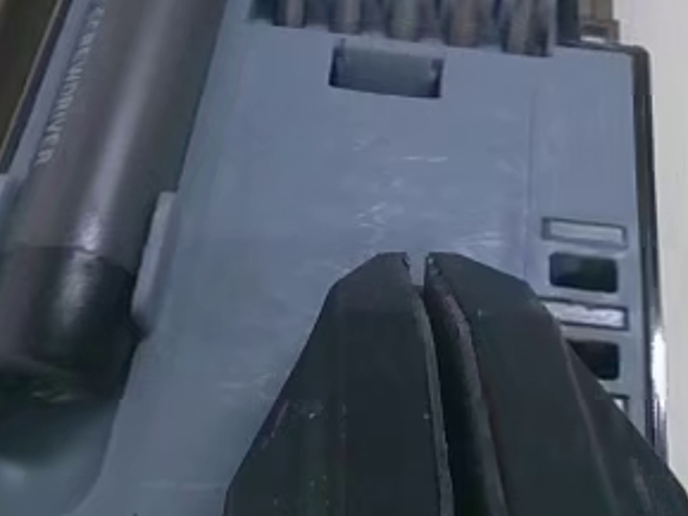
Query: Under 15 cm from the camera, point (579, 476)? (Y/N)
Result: Y
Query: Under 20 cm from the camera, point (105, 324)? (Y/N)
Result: Y
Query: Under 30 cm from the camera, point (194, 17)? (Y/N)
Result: Y
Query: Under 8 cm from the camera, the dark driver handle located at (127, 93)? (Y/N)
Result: N
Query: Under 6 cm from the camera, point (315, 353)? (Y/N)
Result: N
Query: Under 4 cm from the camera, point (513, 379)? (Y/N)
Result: N
